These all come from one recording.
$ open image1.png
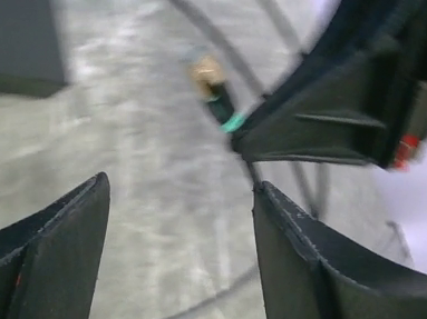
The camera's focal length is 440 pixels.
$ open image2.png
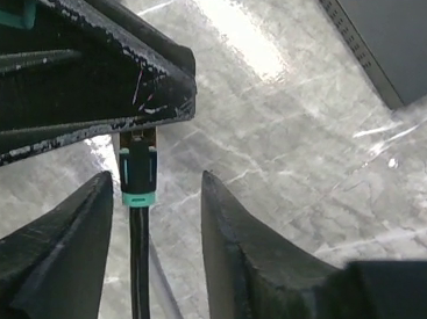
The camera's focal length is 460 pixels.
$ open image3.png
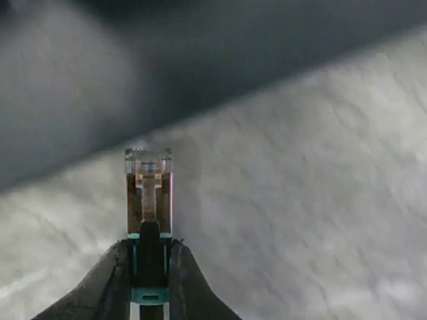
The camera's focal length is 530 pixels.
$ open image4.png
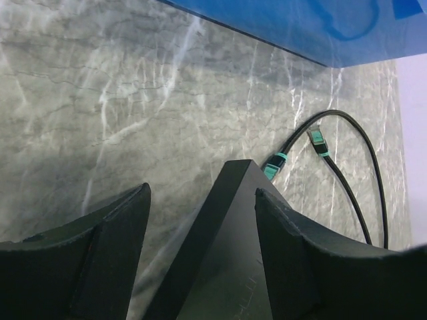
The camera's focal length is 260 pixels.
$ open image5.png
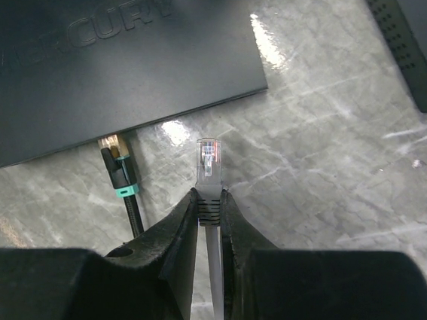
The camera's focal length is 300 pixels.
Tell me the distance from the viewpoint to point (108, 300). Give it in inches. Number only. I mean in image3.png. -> 3.9
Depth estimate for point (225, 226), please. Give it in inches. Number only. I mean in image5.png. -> 3.8
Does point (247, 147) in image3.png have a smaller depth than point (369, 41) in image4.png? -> yes
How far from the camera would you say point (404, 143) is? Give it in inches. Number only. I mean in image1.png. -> 9.0
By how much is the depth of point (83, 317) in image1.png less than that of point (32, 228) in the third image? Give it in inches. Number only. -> 1.0
